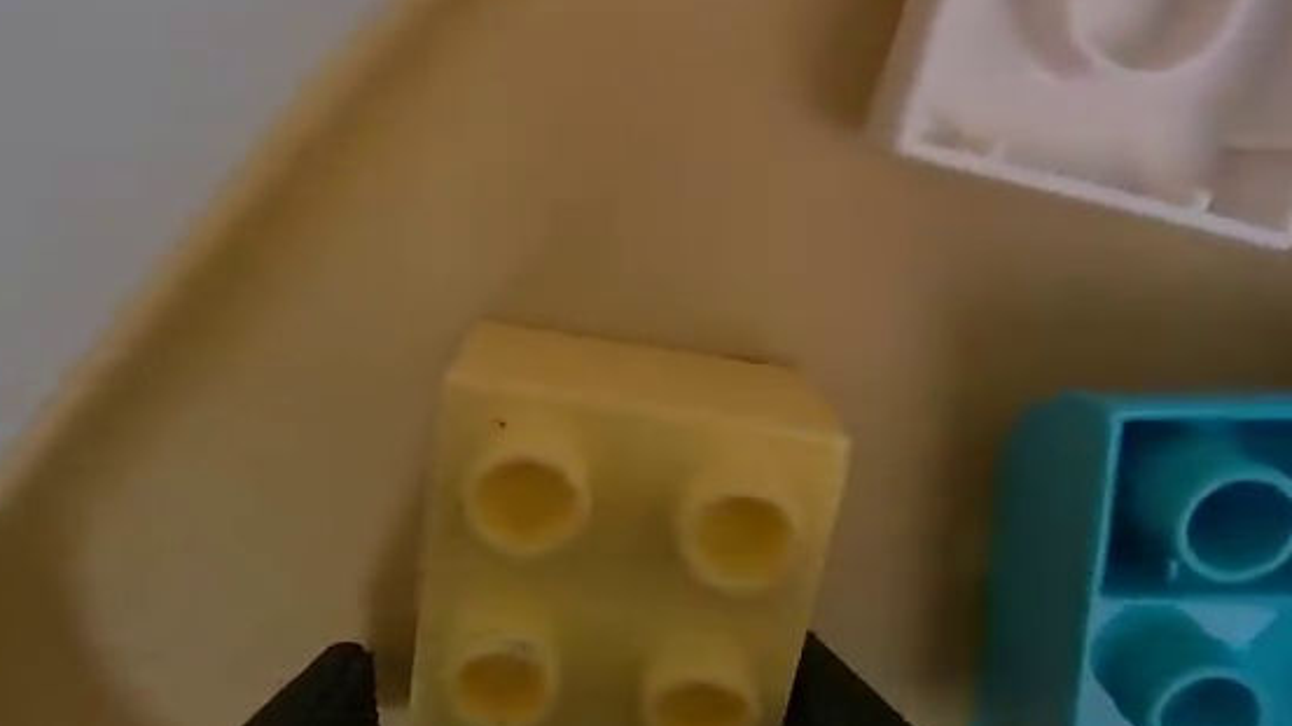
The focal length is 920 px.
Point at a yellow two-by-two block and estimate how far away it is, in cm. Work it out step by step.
Position in the image: (627, 559)
Endpoints: (417, 544), (814, 605)
Size in pixels = √((814 − 417)² + (605 − 544)²) = 402 px
Actual size ≈ 3.2 cm
Depth = focal length × actual size / size in pixels = 920 × 3.2 / 402 = 7.3 cm
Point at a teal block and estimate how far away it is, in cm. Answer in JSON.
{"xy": [1178, 652], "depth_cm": 7.1}
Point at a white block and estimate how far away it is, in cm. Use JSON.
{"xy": [1129, 8], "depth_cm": 6.8}
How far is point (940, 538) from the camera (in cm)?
9.2
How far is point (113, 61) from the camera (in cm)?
8.8
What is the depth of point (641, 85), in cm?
8.3
